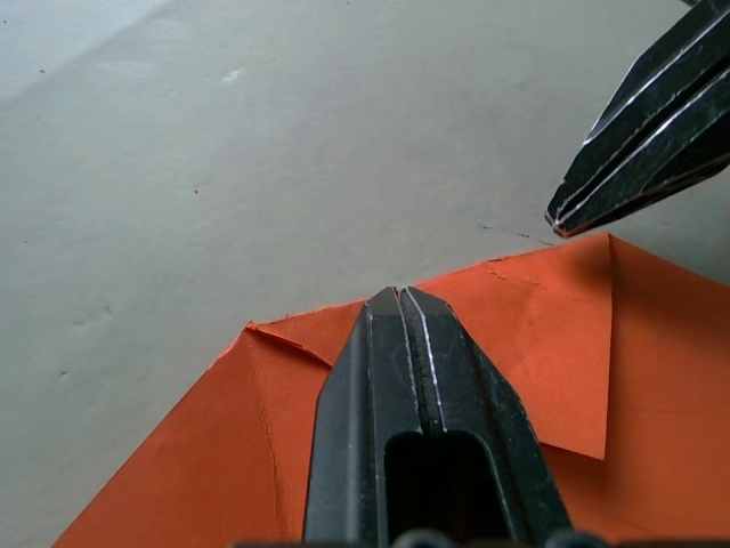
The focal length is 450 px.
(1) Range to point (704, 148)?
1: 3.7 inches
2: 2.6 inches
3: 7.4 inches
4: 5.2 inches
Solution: 1
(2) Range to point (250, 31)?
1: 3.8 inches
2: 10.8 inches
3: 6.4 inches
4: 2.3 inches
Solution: 3
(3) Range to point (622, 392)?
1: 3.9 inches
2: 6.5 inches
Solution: 1
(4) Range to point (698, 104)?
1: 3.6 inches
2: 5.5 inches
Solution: 1
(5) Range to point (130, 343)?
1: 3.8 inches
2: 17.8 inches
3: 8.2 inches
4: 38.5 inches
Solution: 1
